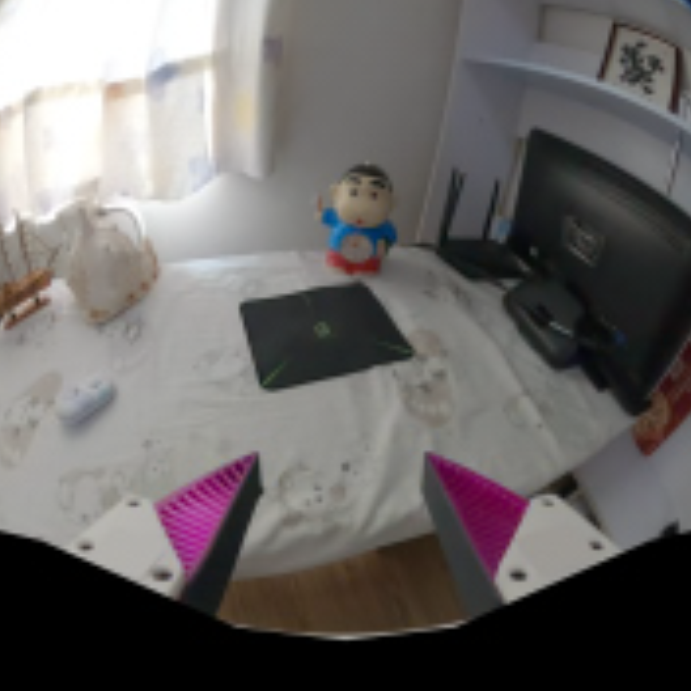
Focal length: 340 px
Is a monitor visible? Answer in JSON.
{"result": true}
distance from camera to the black mousepad? I need it in cm. Answer in JSON.
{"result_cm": 56.3}
At which pixel can you see a figurine, and how far away, in cm? Answer in JSON.
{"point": [363, 217], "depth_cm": 58.9}
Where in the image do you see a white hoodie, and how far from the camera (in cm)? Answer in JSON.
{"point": null, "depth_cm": null}
quick q: the spot at [76, 488] under 20 cm from the cam? Answer in JSON.
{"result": false}
